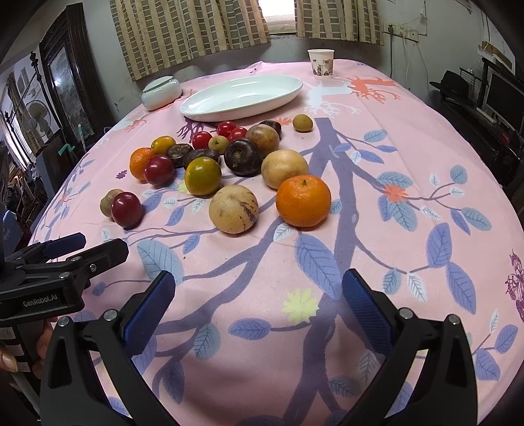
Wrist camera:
- Stitching this image onto the right end of a panorama, would the dark red plum located at x=127, y=210 sit nearer the stitch line than the far edge?
- yes
- To reach the pale lidded ceramic box located at x=161, y=90 from the image centre, should the gripper move away from or towards the image's left edge?
- towards
- If this photo were cut into a left photo and a right photo, which one, right or left, would the pale lidded ceramic box located at x=161, y=90 mostly fit into?
- left
- If this image had been mistakenly mirrored left-to-right, on which side of the dark red plum located at x=127, y=210 would the tan round fruit located at x=233, y=209 appear, left or right?
- left
- Consider two claims. First: the paper cup located at x=321, y=61 is farther from the lens than the tan round fruit located at x=233, y=209. Second: the tan round fruit located at x=233, y=209 is farther from the lens than the paper cup located at x=321, y=61. Which one is correct, the first claim or the second claim?
- the first claim
